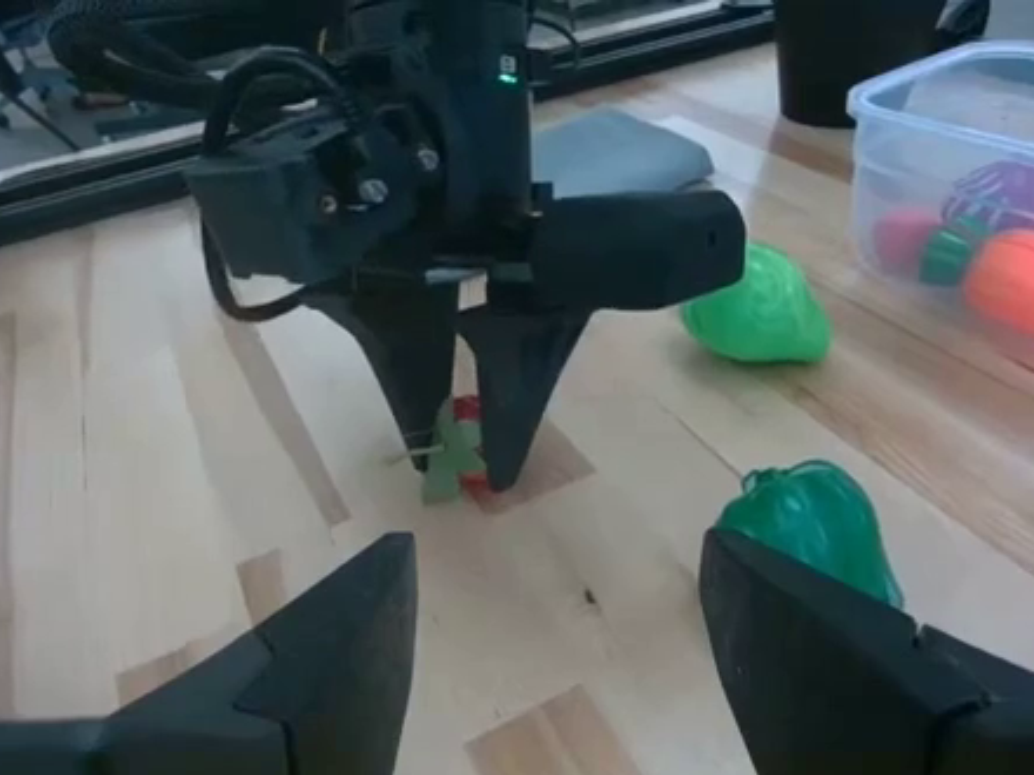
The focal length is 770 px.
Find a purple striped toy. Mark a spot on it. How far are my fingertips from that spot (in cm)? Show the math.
Where the fingertips would meet: at (564, 557), depth ≈ 10.9 cm
Purple striped toy: at (1006, 189), depth ≈ 29.2 cm
Forward = object depth - fingertip depth = 29.2 - 10.9 = 18.3 cm
Right of the fingertips ≈ 18.9 cm
Down from the fingertips ≈ -11.0 cm
Distance = √(forward² + right² + down²) = √(18.3² + 18.9² + (-11.0)²) = 28.5 cm
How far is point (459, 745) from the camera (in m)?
0.211
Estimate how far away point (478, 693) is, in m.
0.222
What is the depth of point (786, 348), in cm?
31.5
